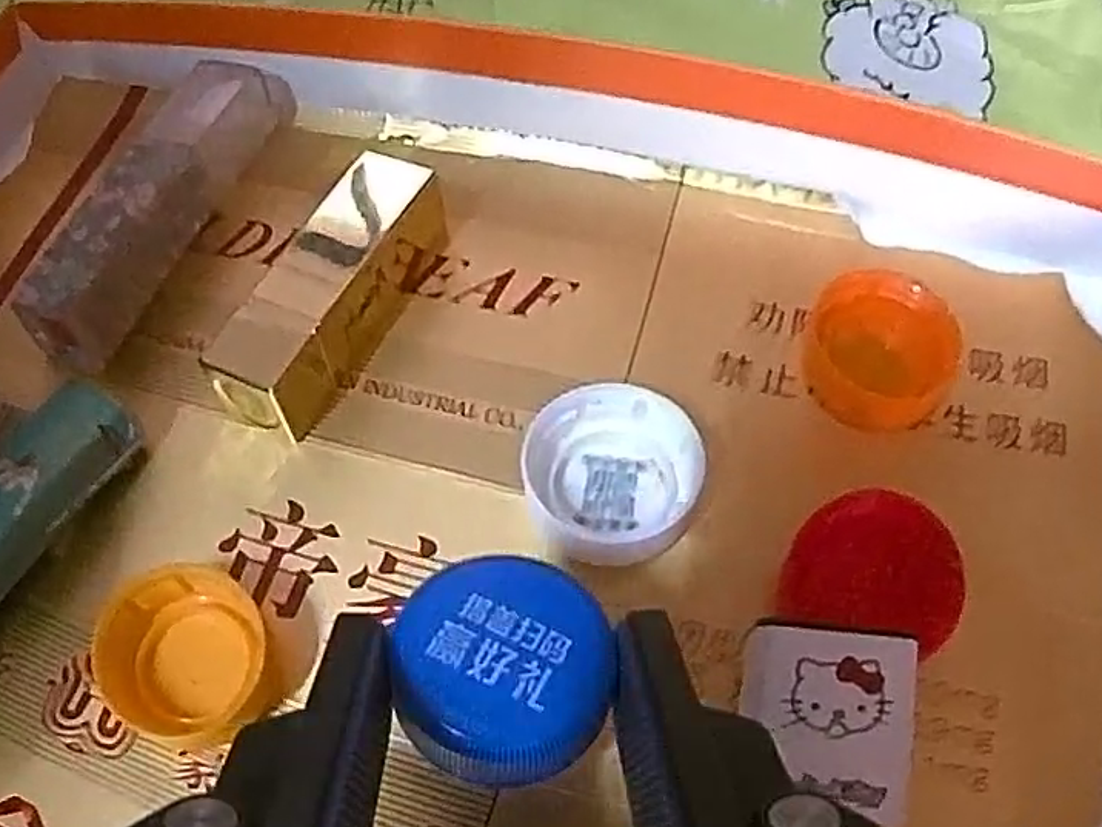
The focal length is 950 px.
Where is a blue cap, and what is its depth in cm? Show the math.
Position in the image: (502, 652)
Opposite edges: (503, 556), (503, 786)
Size in pixels = 786 - 556 = 230 px
Real size ≈ 3.0 cm
Depth = focal length * real size / size in pixels = 950 * 3.0 / 230 = 12.4 cm
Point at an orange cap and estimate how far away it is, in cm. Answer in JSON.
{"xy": [879, 331], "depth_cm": 17.0}
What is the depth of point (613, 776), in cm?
13.8
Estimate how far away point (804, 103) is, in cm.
18.2
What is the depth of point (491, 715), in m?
0.11
